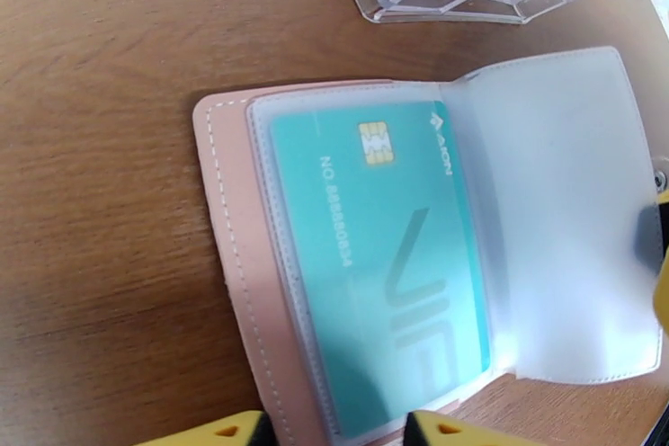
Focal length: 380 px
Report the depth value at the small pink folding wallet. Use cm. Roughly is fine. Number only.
11
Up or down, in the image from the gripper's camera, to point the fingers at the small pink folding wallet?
up
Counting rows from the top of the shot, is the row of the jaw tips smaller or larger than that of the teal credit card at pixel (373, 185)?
larger
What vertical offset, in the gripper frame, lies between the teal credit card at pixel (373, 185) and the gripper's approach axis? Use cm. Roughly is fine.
up by 5
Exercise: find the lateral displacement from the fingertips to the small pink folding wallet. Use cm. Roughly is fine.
right by 2
